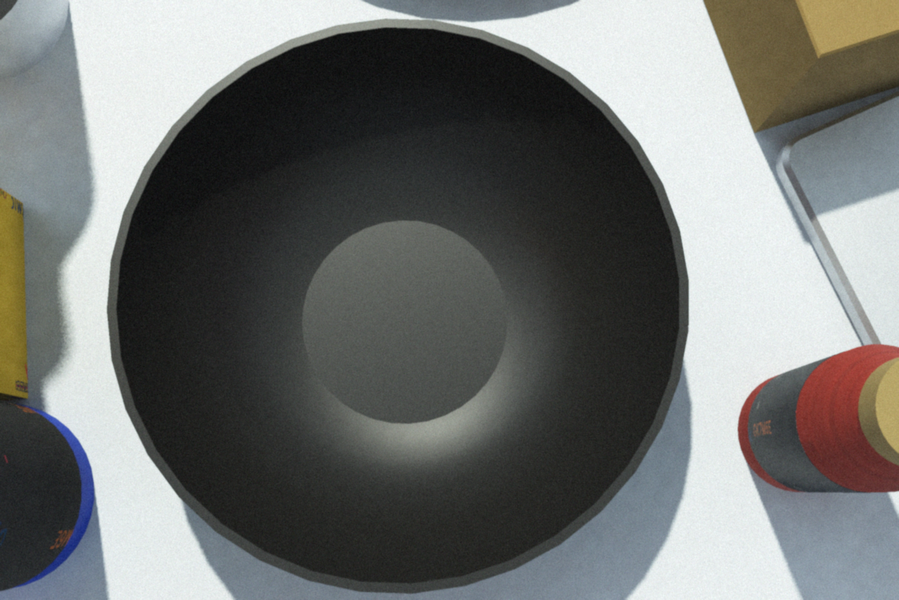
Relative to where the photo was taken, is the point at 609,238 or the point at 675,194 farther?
the point at 675,194

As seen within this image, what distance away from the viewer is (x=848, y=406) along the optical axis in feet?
1.061

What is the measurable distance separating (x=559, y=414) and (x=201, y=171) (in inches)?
5.74

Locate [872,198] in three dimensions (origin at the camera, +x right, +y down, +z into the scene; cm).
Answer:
(15.1, -3.6, 42.4)

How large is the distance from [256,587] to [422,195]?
0.150m

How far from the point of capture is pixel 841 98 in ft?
1.411

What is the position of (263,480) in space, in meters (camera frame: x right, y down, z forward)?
(-0.062, 0.059, 0.392)

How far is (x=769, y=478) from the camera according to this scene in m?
0.409

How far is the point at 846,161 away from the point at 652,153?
6.9 cm

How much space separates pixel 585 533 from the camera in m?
0.417

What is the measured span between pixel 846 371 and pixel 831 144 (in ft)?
0.408

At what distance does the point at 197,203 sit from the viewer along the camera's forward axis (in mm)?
400

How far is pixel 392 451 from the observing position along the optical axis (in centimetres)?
41.5

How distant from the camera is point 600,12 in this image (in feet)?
1.468

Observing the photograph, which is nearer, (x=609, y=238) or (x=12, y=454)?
(x=12, y=454)

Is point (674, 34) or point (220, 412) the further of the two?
point (674, 34)

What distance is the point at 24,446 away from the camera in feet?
1.177

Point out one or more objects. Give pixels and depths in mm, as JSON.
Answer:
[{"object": "bowl", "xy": [398, 305], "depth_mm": 425}]
